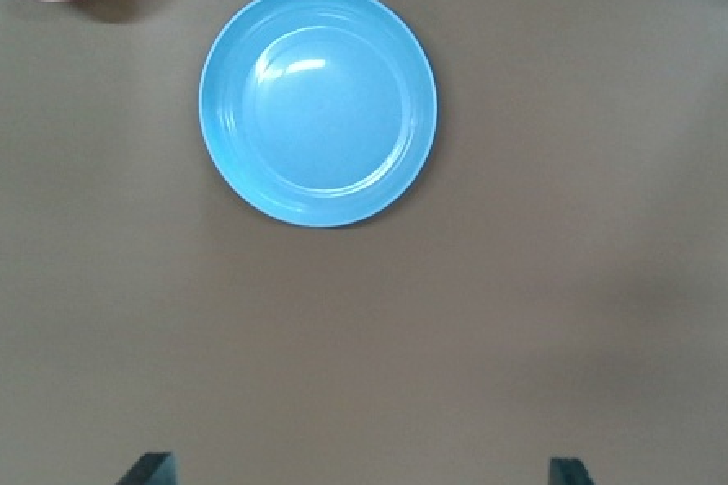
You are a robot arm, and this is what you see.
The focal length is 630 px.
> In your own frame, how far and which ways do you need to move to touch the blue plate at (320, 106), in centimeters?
6.2cm left, 13.1cm up, 39.6cm forward
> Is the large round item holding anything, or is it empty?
It is empty.
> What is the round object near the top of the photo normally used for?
It is normally used for serving or eating food.
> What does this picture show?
A shiny blue plate rests on a plain brownish-grey surface, with the dark tips of a gripper showing at the bottom edge.
